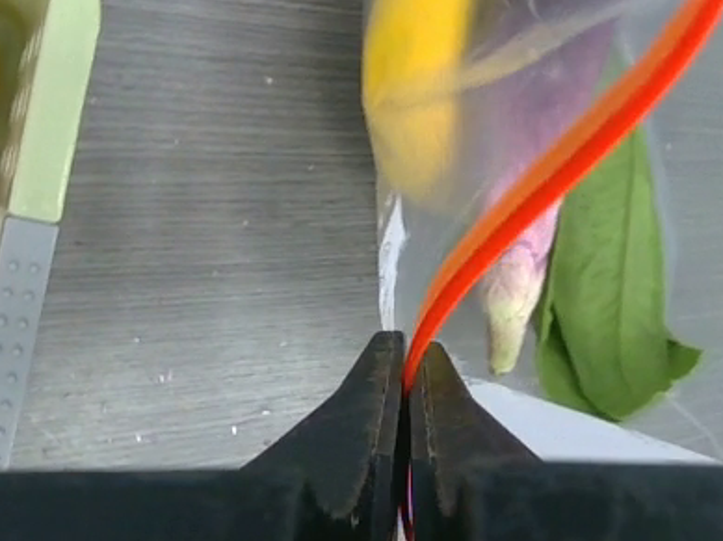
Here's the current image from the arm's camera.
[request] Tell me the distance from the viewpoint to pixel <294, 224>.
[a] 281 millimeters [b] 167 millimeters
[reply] [a]
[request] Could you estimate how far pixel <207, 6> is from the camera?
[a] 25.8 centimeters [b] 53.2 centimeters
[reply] [a]
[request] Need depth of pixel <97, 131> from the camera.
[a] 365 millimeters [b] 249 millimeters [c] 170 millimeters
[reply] [b]
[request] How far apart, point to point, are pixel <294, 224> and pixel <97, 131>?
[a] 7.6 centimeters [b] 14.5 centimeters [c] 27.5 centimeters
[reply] [a]
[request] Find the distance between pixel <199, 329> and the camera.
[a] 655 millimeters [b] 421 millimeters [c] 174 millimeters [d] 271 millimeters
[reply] [d]
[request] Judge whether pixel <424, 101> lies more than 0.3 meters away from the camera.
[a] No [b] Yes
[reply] [a]
